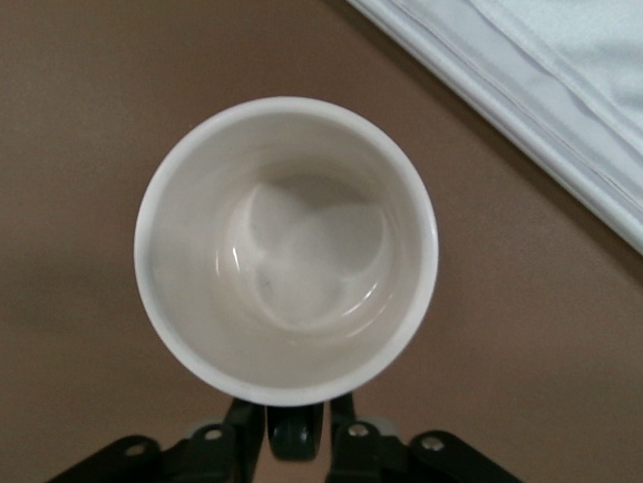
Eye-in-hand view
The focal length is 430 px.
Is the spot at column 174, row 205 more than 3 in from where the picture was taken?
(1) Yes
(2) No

1

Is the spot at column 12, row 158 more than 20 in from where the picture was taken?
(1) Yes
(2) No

2

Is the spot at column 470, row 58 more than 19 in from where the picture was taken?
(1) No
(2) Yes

1

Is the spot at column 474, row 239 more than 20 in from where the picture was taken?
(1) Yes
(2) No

2

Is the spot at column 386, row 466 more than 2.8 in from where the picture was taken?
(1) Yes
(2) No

1

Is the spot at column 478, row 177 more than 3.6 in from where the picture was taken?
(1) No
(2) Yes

2

